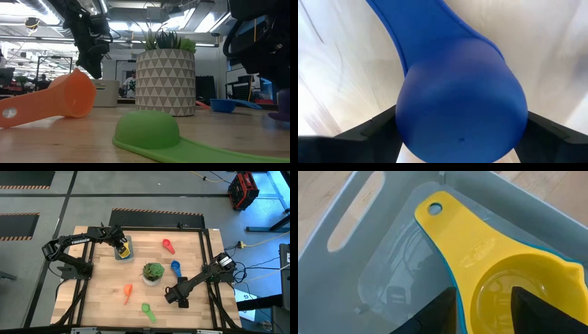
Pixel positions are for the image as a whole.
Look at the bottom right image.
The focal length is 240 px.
Could you work out the full three-part move from my fingertips to the yellow cup at (497, 302) (m)? Just the number. Use signs: + is right and up and forward.
=> (0.017, -0.040, 0.060)
